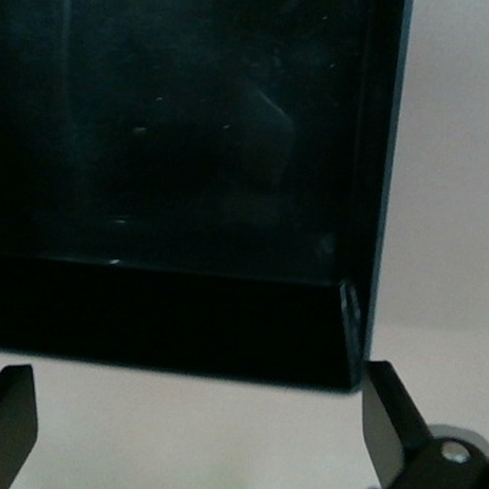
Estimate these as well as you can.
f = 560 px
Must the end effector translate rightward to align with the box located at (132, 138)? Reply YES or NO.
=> NO
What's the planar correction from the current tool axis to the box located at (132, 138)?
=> 2.4 in left, 2.1 in up
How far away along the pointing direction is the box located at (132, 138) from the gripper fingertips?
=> Roughly 9.8 in
